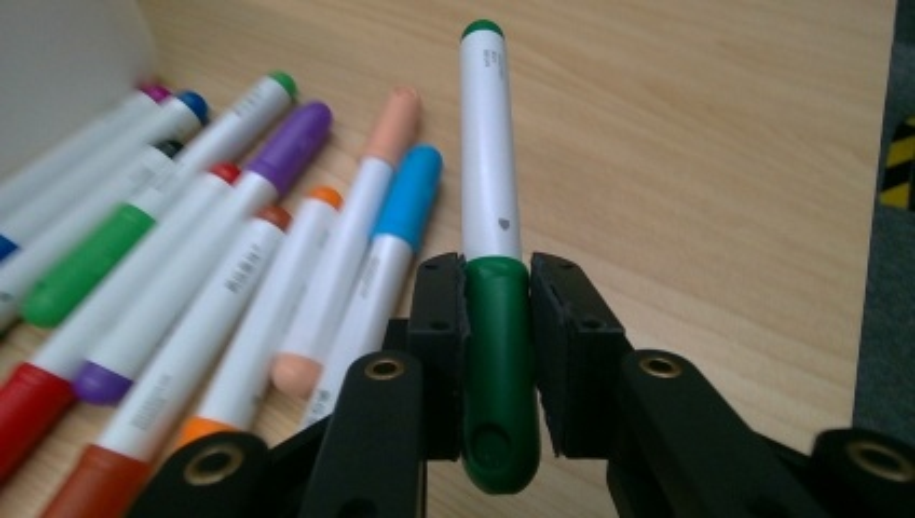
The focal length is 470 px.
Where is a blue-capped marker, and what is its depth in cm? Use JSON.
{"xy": [398, 225], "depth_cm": 16.2}
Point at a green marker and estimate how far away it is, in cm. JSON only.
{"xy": [74, 275], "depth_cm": 15.1}
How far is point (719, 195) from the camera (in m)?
0.189
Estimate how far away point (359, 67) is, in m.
0.232
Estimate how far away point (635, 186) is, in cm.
19.1
